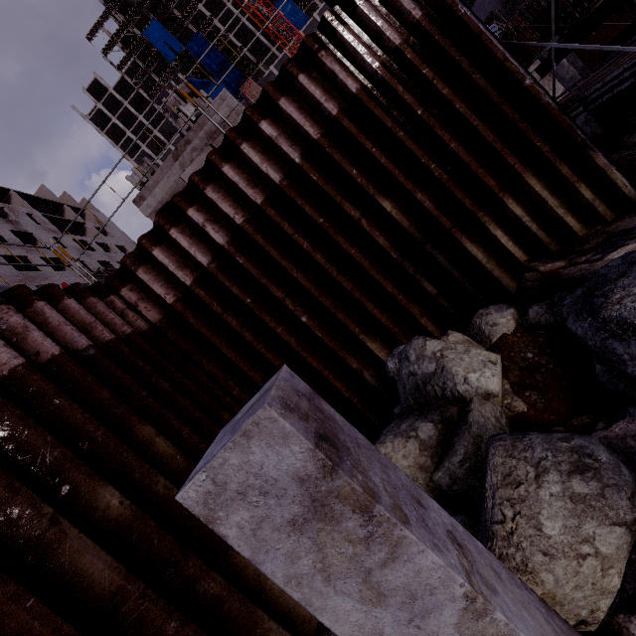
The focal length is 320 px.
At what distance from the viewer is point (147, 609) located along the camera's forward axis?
2.64 m

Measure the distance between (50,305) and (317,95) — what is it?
5.43 m

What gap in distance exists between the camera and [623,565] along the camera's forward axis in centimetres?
212

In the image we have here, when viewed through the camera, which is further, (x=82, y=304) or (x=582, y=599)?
(x=82, y=304)

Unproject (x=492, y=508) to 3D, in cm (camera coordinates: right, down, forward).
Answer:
(133, 146, 243)

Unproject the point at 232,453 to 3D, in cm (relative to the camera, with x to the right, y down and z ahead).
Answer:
(-37, 58, 137)

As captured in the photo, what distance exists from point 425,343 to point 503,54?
5.10 m

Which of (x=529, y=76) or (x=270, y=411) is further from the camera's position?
(x=529, y=76)

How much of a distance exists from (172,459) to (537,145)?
24.6 feet

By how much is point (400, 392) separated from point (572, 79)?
61.4ft

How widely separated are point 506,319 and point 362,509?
4.13 meters

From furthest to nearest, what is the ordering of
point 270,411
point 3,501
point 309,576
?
point 3,501
point 309,576
point 270,411

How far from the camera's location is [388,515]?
138 centimetres

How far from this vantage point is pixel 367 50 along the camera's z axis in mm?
5363

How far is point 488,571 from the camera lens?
174 cm

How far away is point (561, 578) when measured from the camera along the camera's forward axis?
2.10 meters

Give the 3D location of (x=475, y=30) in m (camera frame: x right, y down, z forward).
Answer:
(2.60, -4.75, 5.25)

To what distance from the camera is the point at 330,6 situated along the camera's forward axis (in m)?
6.45

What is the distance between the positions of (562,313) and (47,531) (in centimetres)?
576

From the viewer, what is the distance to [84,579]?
2.54m

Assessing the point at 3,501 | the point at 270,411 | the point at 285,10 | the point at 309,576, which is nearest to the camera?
the point at 270,411

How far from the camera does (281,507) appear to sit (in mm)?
1396

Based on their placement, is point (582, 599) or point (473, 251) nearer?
point (582, 599)
